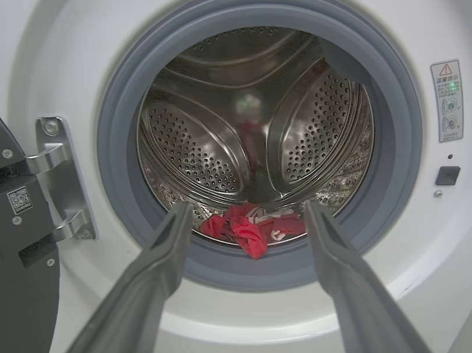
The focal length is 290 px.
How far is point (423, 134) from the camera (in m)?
0.296
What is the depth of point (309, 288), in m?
0.391
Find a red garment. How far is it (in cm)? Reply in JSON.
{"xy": [249, 227], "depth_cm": 42.2}
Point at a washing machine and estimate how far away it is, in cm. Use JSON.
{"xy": [94, 106], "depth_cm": 27.0}
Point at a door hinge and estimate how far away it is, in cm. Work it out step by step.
Location: (53, 166)
Opposite edges: (39, 118), (71, 236)
Size in pixels = sqrt((71 - 39)^2 + (236 - 118)^2) = 122 px
Real size: about 12.1 cm
Depth = focal length * real size / size in pixels = 290 * 12.1 / 122 = 28.8 cm
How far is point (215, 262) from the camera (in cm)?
38.7
